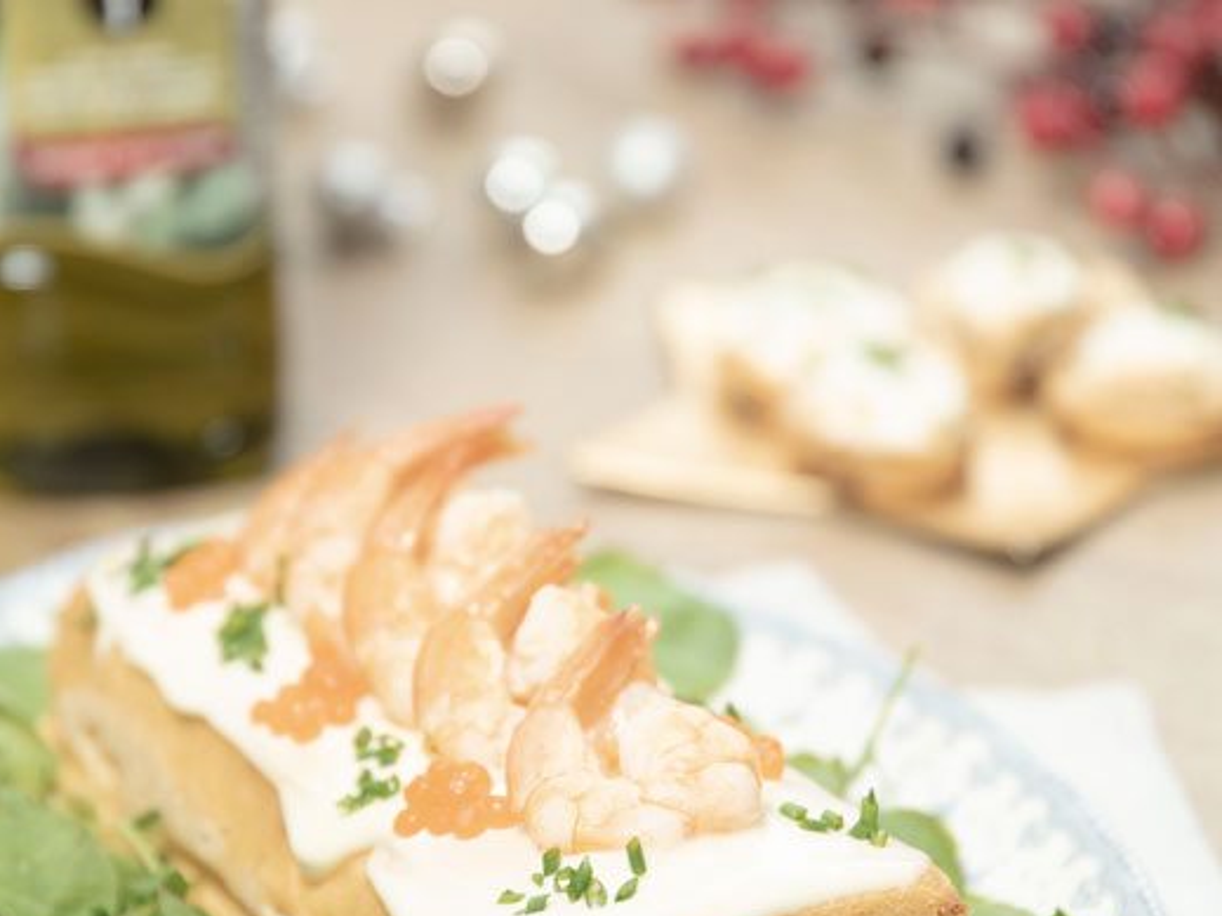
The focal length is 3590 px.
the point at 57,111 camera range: 1.10 m
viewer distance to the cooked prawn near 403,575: 0.84 m
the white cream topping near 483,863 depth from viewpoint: 0.76 m
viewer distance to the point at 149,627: 0.88 m
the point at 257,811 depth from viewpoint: 0.83 m
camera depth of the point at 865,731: 0.93 m
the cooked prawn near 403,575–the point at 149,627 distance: 0.08 m
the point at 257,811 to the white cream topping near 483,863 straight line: 0.09 m
